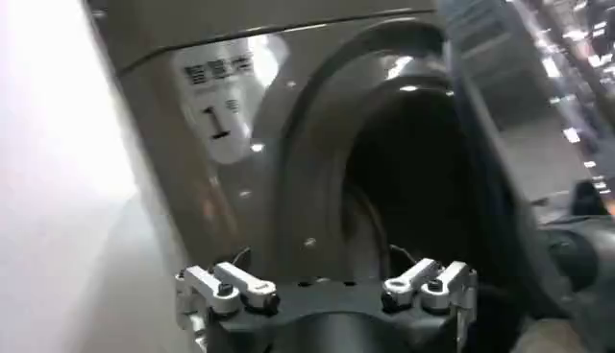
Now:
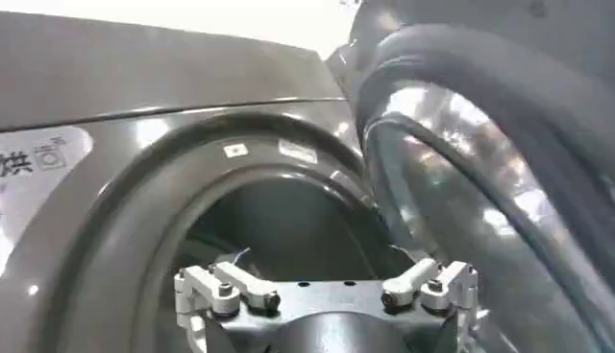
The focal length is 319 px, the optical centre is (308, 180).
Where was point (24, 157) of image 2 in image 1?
[245, 60]
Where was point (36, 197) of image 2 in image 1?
[258, 93]
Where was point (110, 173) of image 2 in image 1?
[303, 75]
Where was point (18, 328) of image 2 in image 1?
[261, 190]
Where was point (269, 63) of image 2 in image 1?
out of view
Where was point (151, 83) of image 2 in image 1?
out of view
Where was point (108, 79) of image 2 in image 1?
out of view
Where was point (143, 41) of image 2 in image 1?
out of view
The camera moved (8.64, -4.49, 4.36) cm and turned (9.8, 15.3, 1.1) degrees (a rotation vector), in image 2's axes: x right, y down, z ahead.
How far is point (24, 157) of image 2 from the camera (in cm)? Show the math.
In image 1: (245, 60)
Lens distortion: small
Corrected for the turn = (245, 60) rotated by (-9.8, -15.3, -1.1) degrees = (153, 113)
Shift in x = 153 − 24 = 129 px
Pixels from centre = 153 − 308 = -155 px
Depth = (focal length × move right − pixels from centre × move ahead) ÷ shift = (319 × 8.64 − (-155) × 4.36) ÷ 129 = (2756.16 − (-675.8)) ÷ 129 = 3431.96 ÷ 129 = 26.6 cm
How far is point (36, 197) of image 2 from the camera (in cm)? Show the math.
In image 1: (258, 93)
Lens distortion: small
Corrected for the turn = (258, 93) rotated by (-9.8, -15.3, -1.1) degrees = (166, 147)
Shift in x = 166 − 36 = 130 px
Pixels from centre = 166 − 308 = -142 px
Depth = (focal length × move right − pixels from centre × move ahead) ÷ shift = (319 × 8.64 − (-142) × 4.36) ÷ 130 = (2756.16 − (-619.12)) ÷ 130 = 3375.28 ÷ 130 = 26.0 cm
